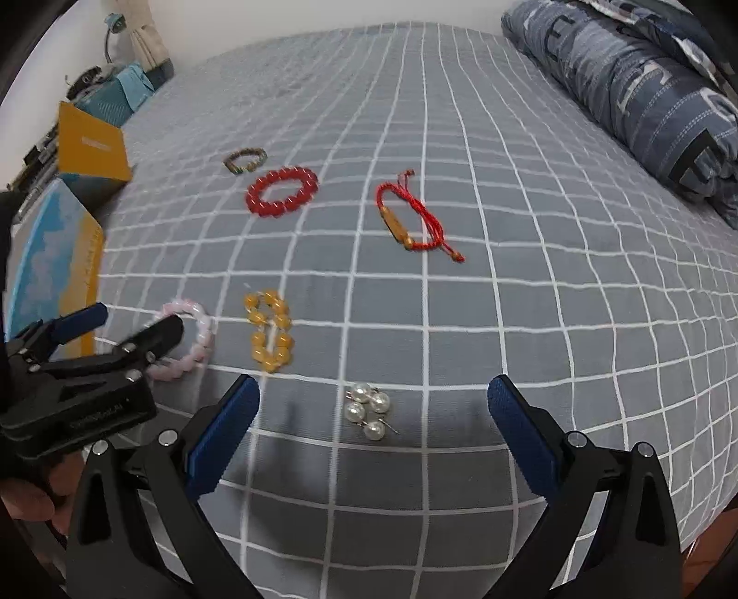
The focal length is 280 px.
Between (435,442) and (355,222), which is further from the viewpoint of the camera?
(355,222)

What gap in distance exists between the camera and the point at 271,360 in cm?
16.3

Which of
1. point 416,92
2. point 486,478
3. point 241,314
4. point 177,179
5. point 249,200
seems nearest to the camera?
point 486,478

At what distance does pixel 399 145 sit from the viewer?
282 mm

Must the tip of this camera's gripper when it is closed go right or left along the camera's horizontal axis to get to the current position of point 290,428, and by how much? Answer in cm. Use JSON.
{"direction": "left", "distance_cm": 5.0}

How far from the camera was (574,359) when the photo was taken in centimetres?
15.2

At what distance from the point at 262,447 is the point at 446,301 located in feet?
0.476

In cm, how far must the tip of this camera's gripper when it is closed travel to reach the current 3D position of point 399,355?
3.8

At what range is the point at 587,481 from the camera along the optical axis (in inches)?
1.78

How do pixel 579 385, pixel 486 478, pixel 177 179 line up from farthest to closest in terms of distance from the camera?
pixel 177 179 → pixel 579 385 → pixel 486 478

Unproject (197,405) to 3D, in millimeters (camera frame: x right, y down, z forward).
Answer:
(-117, 69, 150)

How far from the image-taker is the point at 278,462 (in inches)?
5.25

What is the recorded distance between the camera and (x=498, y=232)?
0.676ft

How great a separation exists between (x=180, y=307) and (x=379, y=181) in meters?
0.203

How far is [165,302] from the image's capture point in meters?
0.191

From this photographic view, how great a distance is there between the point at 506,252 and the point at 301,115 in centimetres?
36.3

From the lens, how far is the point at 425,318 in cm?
17.5

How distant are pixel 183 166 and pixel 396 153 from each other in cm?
31.5

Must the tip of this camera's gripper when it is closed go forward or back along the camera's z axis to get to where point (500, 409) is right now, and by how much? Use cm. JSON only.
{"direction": "back", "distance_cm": 3.1}

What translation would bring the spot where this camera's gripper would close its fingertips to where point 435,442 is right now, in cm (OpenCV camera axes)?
(3.1, 4.1, 0.9)

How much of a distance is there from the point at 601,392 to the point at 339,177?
281mm

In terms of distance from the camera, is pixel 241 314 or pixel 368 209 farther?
pixel 368 209

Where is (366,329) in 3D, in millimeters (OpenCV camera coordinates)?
(-6, 18, 174)

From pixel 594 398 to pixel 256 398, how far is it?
0.197 m

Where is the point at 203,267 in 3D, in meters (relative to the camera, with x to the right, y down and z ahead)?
(-0.144, -0.027, 0.205)

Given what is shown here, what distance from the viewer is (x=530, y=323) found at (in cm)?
16.8

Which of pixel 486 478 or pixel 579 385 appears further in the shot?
pixel 579 385
